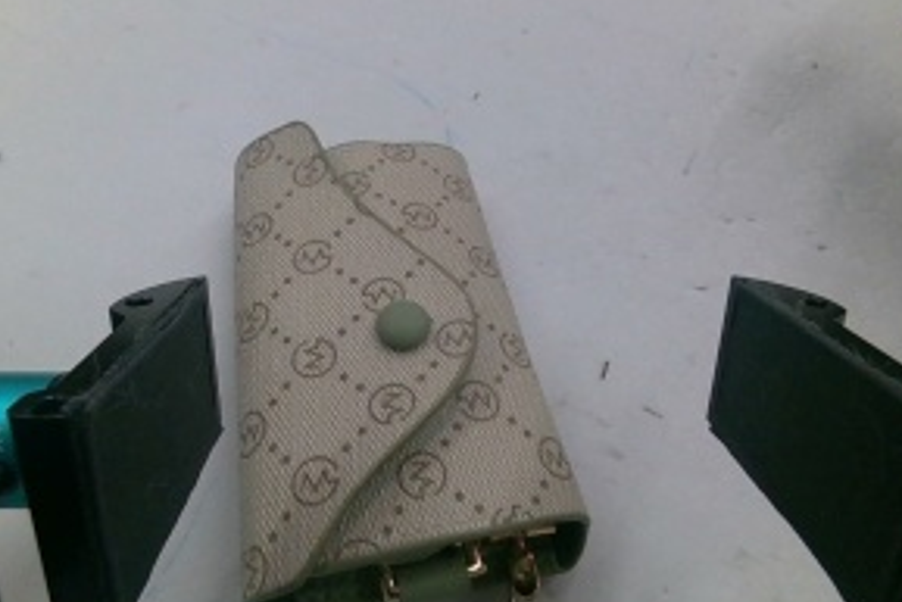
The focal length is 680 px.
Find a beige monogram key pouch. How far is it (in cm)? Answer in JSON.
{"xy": [413, 494], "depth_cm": 10.4}
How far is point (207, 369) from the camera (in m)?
0.102
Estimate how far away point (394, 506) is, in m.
0.103
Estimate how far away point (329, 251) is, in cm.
12.3
